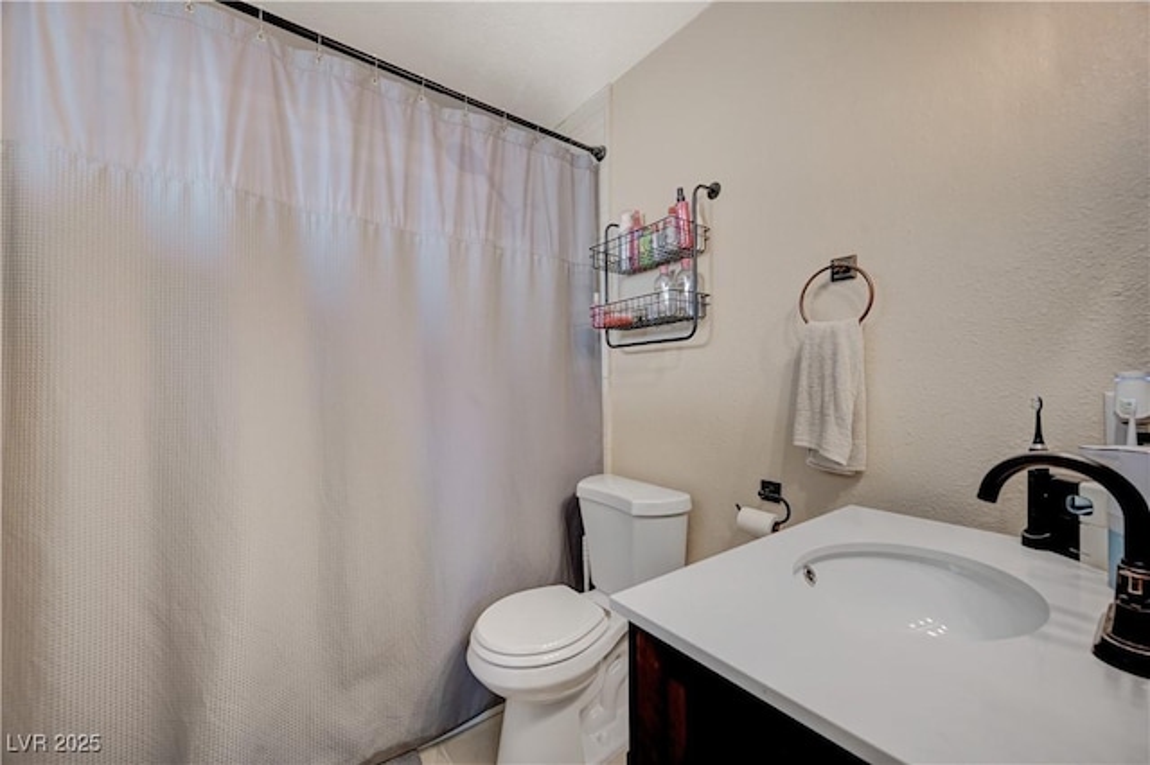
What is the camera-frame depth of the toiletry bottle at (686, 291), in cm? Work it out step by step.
Opposite edges: (684, 258), (687, 317)
True span across the line of sight ≈ 19.4 cm
Apparent span = sqrt((687 - 684)^2 + (317 - 258)^2) = 59 px
Focal length ≈ 450 px
Depth = focal length * true span / apparent span = 450 * 19.4 / 59 = 148.0 cm
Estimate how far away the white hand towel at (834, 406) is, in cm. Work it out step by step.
Opposite edges: (829, 321), (829, 471)
True span across the line of sight ≈ 36.2 cm
Apparent span = 471 - 321 = 150 px
Depth = focal length * true span / apparent span = 450 * 36.2 / 150 = 108.6 cm
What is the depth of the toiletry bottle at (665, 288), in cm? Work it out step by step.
Opposite edges: (661, 267), (668, 316)
True span across the line of sight ≈ 17.1 cm
Apparent span = sqrt((668 - 661)^2 + (316 - 267)^2) = 49 px
Depth = focal length * true span / apparent span = 450 * 17.1 / 49 = 157.0 cm
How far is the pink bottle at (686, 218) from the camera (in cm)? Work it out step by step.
Opposite edges: (679, 187), (687, 248)
True span across the line of sight ≈ 19.9 cm
Apparent span = sqrt((687 - 679)^2 + (248 - 187)^2) = 62 px
Depth = focal length * true span / apparent span = 450 * 19.9 / 62 = 144.4 cm
